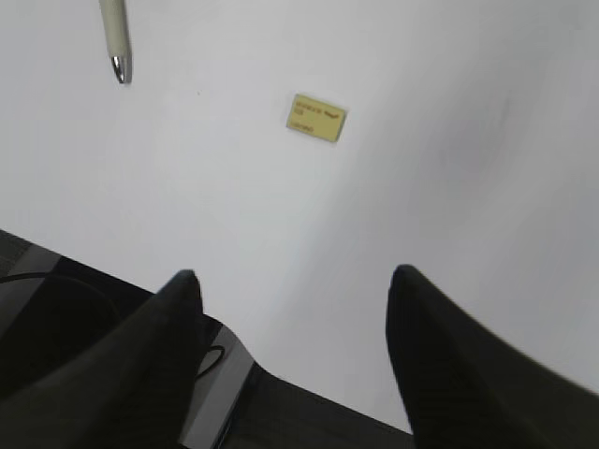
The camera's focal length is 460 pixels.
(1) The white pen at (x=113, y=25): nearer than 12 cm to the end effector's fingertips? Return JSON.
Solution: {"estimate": false}
